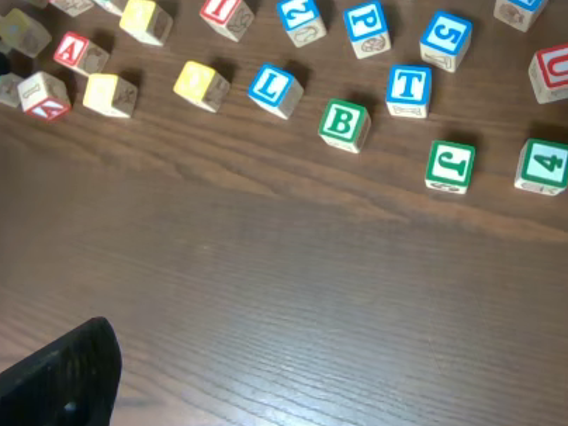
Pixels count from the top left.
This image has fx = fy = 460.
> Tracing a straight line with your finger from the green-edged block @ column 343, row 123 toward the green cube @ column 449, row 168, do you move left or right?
Right
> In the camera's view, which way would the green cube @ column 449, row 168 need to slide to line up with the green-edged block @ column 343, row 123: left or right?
Left
